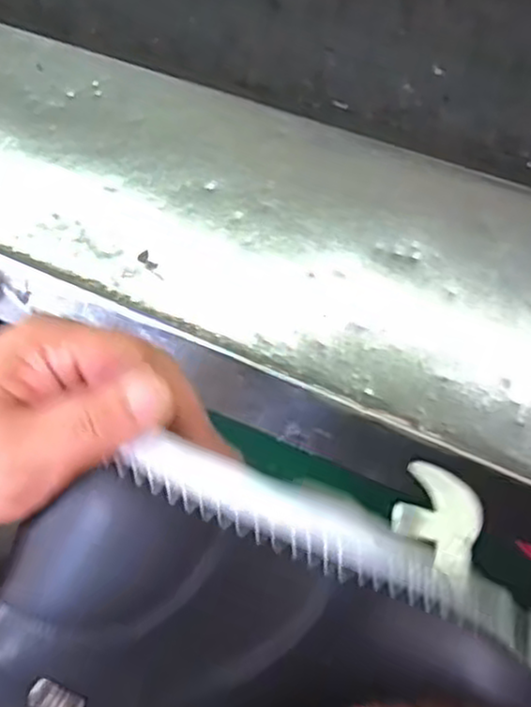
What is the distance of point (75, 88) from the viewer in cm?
62.4

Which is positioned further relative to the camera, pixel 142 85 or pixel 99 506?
pixel 142 85

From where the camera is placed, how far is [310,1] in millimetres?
746

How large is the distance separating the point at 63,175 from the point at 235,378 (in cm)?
22.6

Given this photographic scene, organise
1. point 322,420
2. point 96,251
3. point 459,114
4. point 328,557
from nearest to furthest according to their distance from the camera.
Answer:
point 328,557
point 322,420
point 96,251
point 459,114

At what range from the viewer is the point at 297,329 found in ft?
1.662

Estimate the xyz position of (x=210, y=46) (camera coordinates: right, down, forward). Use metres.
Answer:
(-0.055, -0.301, 0.722)

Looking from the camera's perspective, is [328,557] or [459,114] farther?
[459,114]

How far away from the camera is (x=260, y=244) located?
21.19 inches

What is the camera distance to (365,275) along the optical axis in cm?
52.8

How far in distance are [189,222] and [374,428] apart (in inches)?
7.98

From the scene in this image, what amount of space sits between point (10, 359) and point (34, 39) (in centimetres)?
48.9

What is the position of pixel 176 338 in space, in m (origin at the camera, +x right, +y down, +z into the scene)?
(-0.061, -0.010, 0.497)

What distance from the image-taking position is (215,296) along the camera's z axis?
517mm

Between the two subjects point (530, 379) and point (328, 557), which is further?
point (530, 379)

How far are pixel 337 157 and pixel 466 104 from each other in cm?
17.2

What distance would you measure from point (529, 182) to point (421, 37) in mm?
192

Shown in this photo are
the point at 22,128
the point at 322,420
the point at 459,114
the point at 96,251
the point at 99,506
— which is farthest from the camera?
the point at 459,114

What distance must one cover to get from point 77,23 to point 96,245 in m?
0.316

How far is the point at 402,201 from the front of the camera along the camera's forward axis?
561mm

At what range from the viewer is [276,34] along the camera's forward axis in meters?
0.725

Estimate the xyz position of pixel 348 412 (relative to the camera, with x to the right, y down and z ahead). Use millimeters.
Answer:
(50, 36, 477)

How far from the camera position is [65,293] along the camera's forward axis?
1.724 ft
